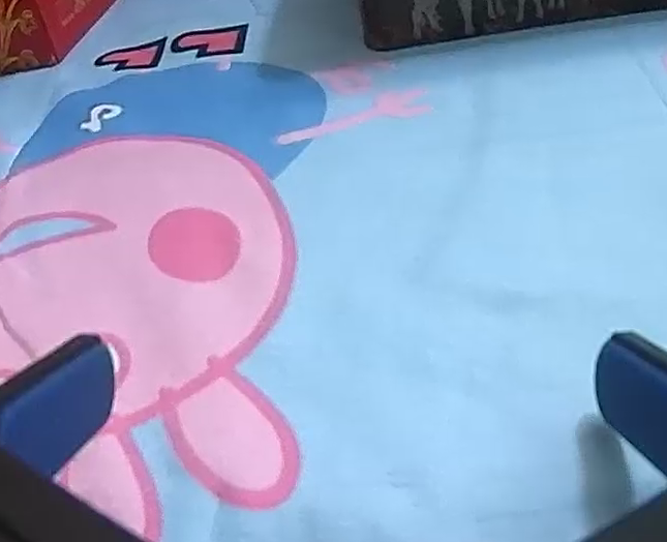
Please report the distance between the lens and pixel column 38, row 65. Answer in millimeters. 368 mm
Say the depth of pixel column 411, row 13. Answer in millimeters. 278 mm
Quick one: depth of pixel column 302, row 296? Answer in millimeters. 201 mm
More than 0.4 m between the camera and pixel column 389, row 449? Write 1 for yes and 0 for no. 0
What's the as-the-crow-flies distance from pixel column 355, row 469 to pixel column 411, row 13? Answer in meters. 0.184 m
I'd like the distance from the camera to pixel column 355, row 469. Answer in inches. 6.3 in
